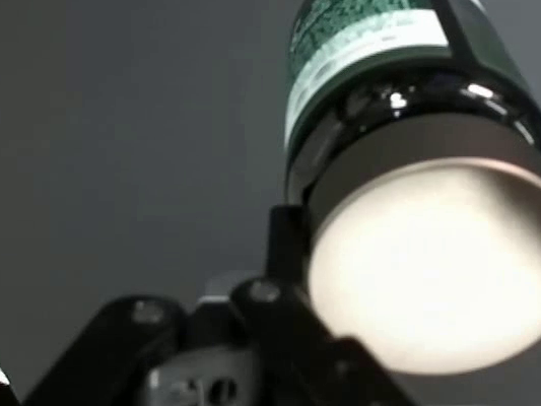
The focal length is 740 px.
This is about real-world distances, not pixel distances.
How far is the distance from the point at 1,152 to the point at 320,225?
13.72 inches

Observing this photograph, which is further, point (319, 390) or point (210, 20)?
point (210, 20)

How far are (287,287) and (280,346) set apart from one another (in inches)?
0.78

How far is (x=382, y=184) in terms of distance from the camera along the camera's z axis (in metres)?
0.138

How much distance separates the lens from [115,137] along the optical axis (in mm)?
431

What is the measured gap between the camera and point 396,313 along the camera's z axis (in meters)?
0.153

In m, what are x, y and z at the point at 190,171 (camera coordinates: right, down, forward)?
(-0.047, -0.019, 0.439)

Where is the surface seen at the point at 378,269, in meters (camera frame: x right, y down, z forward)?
(0.021, 0.013, 0.147)

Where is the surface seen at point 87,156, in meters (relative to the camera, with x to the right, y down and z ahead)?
(-0.107, -0.027, 0.442)

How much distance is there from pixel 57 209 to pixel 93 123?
71mm

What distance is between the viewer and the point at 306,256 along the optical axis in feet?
0.467

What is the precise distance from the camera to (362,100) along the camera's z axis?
0.158 meters

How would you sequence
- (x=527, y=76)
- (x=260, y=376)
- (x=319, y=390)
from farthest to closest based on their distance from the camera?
(x=527, y=76) > (x=260, y=376) > (x=319, y=390)

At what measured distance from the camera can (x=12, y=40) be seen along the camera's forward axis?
1.319ft

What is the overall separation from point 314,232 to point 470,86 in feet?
0.150

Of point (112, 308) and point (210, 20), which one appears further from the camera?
point (210, 20)

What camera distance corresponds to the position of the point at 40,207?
1.539ft

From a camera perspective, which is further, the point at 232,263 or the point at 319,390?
the point at 232,263

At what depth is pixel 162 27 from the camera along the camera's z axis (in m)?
0.387

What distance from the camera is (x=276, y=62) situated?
1.283 ft

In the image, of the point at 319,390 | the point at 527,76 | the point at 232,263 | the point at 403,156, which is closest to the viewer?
the point at 319,390

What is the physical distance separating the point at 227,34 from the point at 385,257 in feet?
0.861
